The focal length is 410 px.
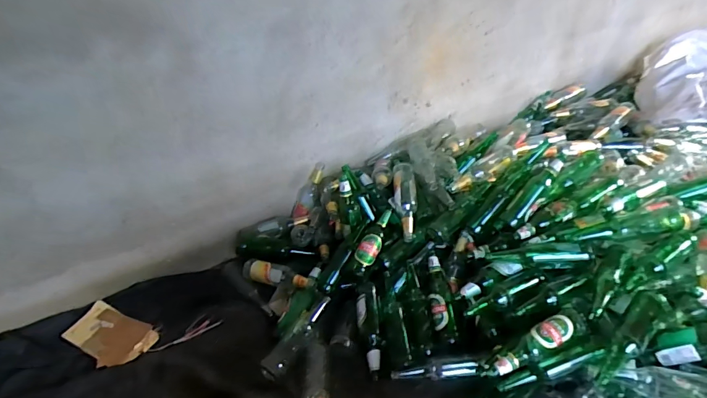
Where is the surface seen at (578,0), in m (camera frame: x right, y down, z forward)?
(0.852, -0.751, 1.538)

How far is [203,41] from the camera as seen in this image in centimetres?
113.5

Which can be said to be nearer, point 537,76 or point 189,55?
point 189,55

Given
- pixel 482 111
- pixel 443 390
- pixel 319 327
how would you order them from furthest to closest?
pixel 482 111
pixel 319 327
pixel 443 390

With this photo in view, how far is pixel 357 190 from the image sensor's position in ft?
4.160

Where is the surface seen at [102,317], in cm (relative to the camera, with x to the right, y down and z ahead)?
(-70.6, 33.3, 114.6)

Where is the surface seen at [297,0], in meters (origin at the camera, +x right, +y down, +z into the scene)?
(-0.155, -0.551, 1.128)

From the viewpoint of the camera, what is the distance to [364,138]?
1.466 m

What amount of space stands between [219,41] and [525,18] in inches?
42.36

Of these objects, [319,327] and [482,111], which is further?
[482,111]

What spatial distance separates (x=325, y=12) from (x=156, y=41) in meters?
0.471

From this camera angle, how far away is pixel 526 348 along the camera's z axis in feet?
3.060

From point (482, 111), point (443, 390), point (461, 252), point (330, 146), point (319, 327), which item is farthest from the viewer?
point (482, 111)

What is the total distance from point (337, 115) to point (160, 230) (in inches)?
26.39

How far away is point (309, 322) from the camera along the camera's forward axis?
3.586ft

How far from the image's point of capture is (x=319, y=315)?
1.116 metres

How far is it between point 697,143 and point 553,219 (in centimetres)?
74.1

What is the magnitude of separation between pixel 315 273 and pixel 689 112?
1372mm

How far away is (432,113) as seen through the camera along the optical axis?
1537mm

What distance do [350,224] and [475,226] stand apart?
0.371 meters

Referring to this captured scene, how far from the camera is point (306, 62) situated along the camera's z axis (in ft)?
3.997

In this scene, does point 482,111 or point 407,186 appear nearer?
point 407,186

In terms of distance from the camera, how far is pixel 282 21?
1.141 m
